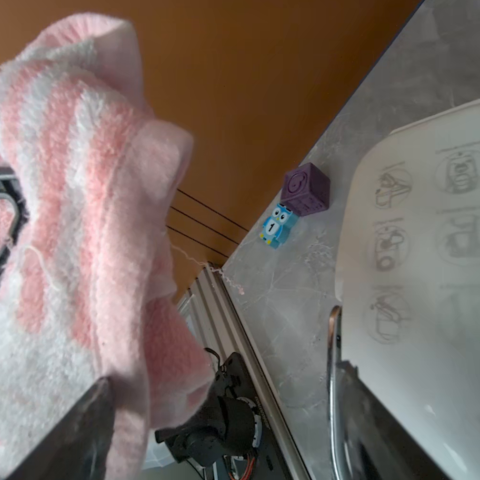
> Is the purple cube at (305,188) less wide than 200 millimeters? Write 1 for yes and 0 for no.
1
> Which way sideways should the cloth at (83,321) move so that it sits halfway across the photo horizontally?
Right.
> Is the purple cube at (305,188) to the right of the cloth at (83,321) or to the left of it, in the image?
Right.
> Seen from the camera, does the purple cube at (305,188) have to move closer or farther to get over to the cloth at (83,321)?
Closer.
> Image question: is the cloth at (83,321) up or down from the purple cube at (305,188)?
Down.
